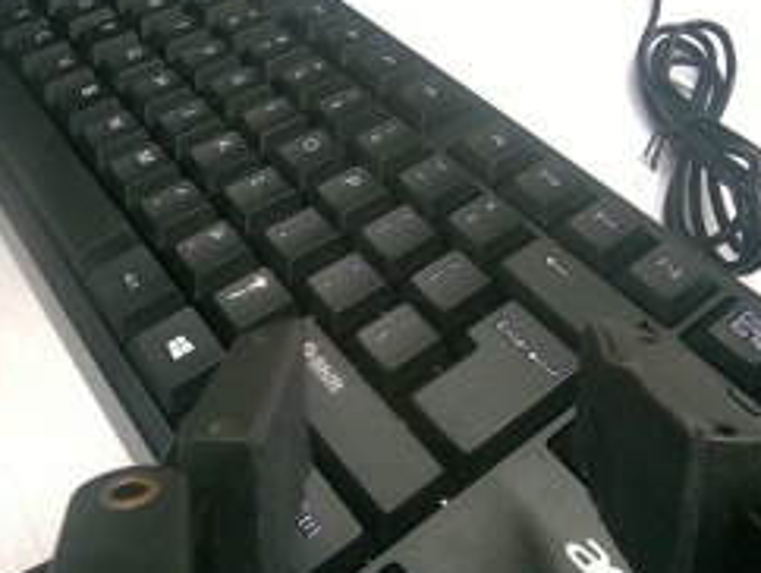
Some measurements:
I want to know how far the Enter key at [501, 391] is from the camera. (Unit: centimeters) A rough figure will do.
The camera is 14 cm from the Enter key at [501, 391].
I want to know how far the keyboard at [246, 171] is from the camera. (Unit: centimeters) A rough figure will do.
The camera is 18 cm from the keyboard at [246, 171].
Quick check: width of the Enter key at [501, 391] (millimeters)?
I'd say 20 mm.
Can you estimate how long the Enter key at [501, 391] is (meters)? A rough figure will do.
Maybe 0.03 m.
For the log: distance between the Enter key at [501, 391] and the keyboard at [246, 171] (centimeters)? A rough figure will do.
It's about 9 cm.
